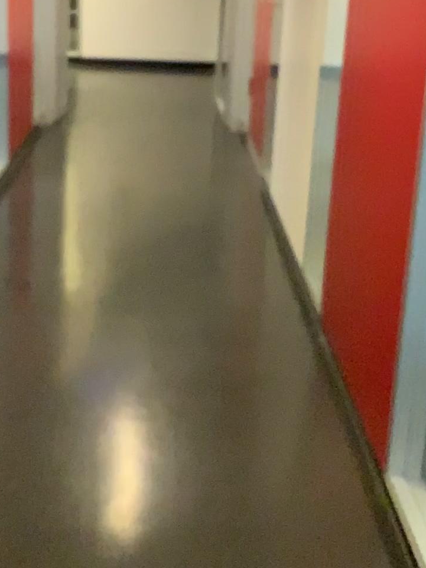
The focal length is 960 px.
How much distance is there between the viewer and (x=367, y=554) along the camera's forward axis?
2.40 metres

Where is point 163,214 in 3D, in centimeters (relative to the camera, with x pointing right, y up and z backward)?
(-25, 36, -489)

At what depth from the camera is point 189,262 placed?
4263mm

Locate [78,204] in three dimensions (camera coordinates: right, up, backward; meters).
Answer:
(-0.69, 0.41, -4.91)

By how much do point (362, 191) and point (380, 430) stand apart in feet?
2.37

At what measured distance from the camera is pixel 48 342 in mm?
3404

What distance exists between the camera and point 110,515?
2466 millimetres

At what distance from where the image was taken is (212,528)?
2452mm

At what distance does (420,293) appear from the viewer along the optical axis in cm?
242

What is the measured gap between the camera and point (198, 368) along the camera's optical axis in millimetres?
3273

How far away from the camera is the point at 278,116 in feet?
15.6

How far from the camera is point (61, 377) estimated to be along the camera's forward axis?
315 cm

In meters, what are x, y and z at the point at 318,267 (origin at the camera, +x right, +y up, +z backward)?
(0.43, 0.07, -3.96)
